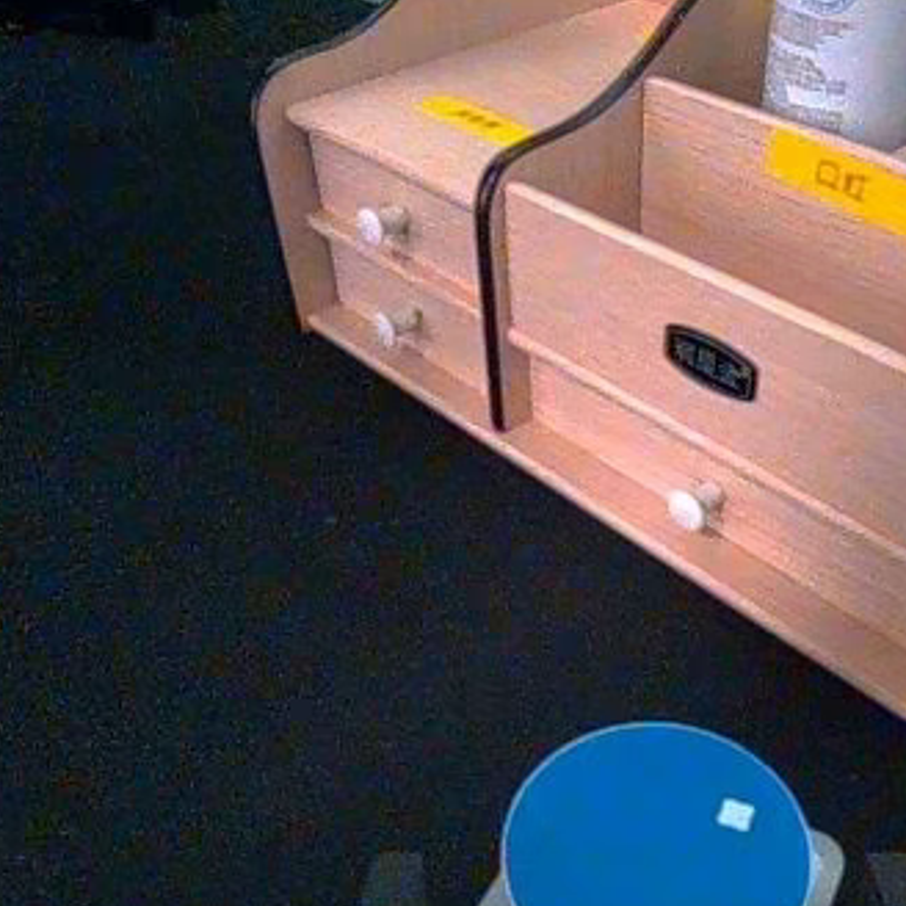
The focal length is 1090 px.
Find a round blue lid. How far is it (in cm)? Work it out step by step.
Pixel: (658, 874)
Endpoints: (504, 860), (810, 860)
Size in the image = 810 - 504 = 306 px
Actual size ≈ 5.2 cm
Distance from the camera = focal length × actual size / size in the image = 1090 × 5.2 / 306 = 18.5 cm
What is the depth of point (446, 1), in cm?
38.6
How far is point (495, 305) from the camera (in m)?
0.32
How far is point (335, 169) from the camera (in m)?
0.36
